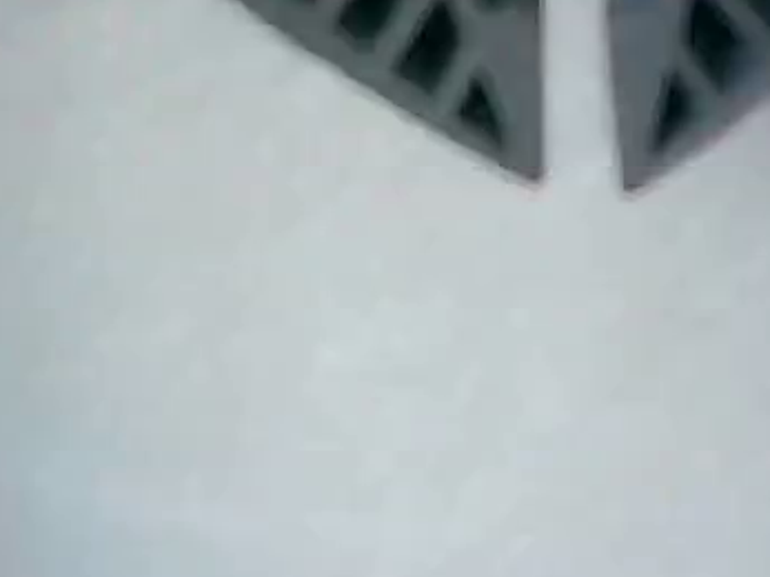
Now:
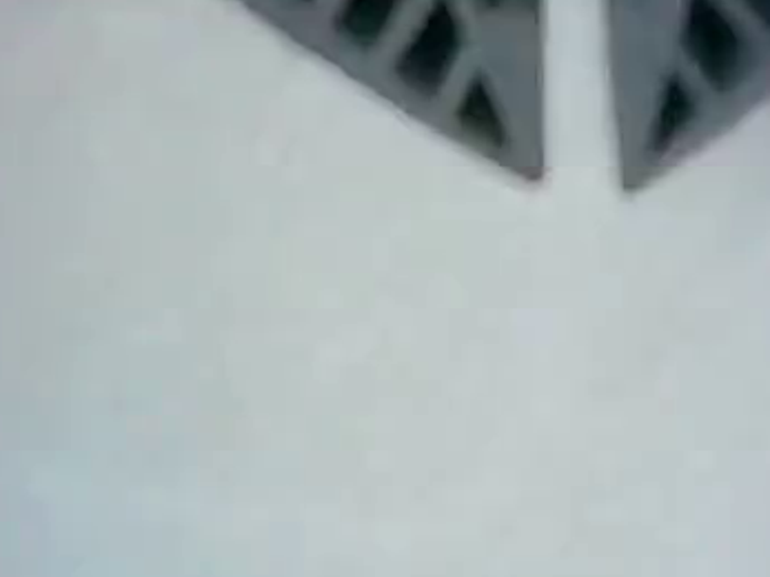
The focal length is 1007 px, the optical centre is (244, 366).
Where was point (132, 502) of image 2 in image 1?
[135, 502]
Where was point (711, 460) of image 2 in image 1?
[708, 459]
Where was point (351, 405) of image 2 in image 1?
[352, 405]
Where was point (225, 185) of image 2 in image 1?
[227, 186]
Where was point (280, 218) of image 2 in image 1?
[282, 220]
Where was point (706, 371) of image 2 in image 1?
[704, 371]
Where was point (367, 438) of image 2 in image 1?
[368, 438]
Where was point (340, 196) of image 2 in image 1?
[341, 197]
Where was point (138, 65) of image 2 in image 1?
[141, 67]
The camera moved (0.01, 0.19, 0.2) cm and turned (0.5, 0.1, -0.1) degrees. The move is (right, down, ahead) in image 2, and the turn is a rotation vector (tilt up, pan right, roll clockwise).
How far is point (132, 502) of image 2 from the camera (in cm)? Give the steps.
In image 1: (135, 502)
Lens distortion: small
With the camera's turn undone = (135, 502) rotated by (-0.5, -0.1, 0.1) degrees = (133, 511)
Shift in y = 511 - 502 = 9 px, too small to triangulate
Estimated depth ~ 17.4 cm
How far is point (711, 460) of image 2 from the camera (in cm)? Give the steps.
In image 1: (708, 459)
Lens distortion: small
With the camera's turn undone = (708, 459) rotated by (-0.5, -0.1, 0.1) degrees = (706, 469)
Shift in y = 469 - 460 = 9 px, too small to triangulate
Estimated depth ~ 19.2 cm
